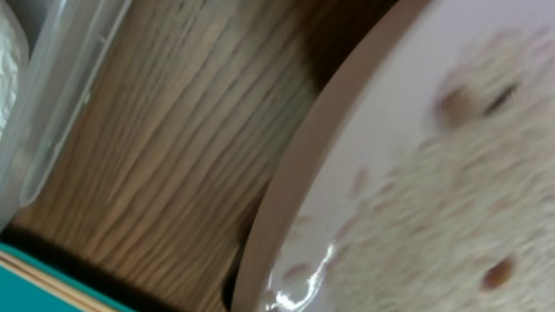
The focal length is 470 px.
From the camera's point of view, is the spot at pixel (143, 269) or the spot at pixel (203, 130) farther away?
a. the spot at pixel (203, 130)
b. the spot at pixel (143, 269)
b. the spot at pixel (143, 269)
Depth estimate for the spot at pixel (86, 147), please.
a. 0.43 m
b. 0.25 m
b. 0.25 m
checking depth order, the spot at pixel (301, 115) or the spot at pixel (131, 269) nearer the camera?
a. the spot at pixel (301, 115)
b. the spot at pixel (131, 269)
a. the spot at pixel (301, 115)
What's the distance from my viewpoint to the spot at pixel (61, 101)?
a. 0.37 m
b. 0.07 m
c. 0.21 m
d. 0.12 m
c. 0.21 m
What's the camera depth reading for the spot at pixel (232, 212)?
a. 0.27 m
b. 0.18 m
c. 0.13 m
a. 0.27 m
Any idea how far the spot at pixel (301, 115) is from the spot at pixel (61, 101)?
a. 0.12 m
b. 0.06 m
a. 0.12 m
